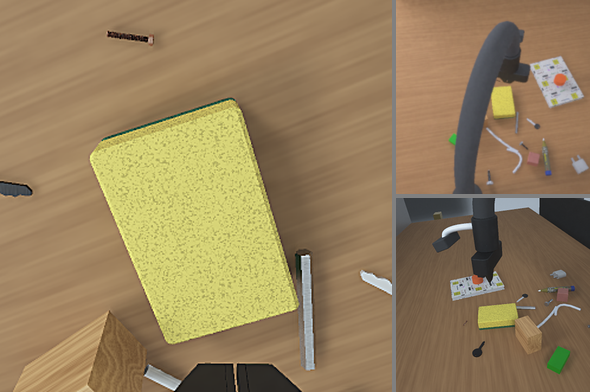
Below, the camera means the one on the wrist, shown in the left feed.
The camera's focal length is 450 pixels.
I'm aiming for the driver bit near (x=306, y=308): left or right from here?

It's right for the driver bit near (x=306, y=308).

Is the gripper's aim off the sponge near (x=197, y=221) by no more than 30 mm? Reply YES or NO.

YES

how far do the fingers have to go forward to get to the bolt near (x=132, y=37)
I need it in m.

0.124 m along the approach axis.

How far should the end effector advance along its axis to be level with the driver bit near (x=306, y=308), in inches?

Something like 4.6 in.

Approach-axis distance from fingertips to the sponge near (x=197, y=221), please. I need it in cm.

Roughly 9.7 cm.

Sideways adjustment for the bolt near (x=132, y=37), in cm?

Around 4.0 cm to the left.

